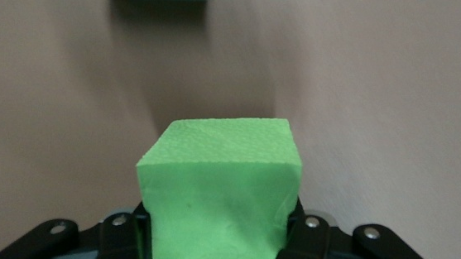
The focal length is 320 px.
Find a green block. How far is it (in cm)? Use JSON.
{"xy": [220, 178], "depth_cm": 11.3}
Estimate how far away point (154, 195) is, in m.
0.12
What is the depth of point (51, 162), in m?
0.21
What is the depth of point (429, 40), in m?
0.18
